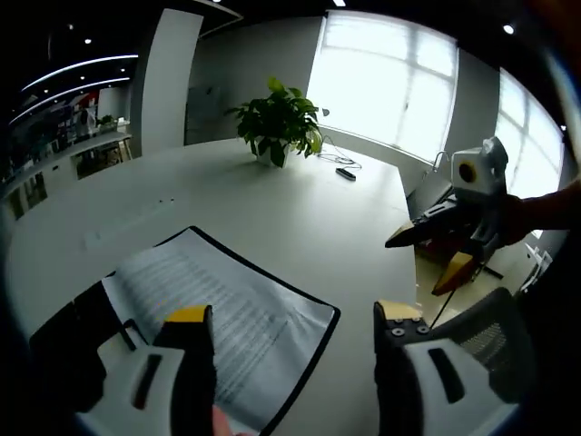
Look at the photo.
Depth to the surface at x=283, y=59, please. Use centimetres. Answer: 194.7 centimetres
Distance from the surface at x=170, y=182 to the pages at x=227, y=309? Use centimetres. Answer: 48.8 centimetres
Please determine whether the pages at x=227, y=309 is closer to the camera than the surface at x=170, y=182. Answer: Yes
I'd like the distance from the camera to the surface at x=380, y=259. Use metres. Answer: 0.369 metres
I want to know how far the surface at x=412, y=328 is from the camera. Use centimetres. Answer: 6.5 centimetres
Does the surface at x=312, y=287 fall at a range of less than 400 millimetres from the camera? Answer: Yes
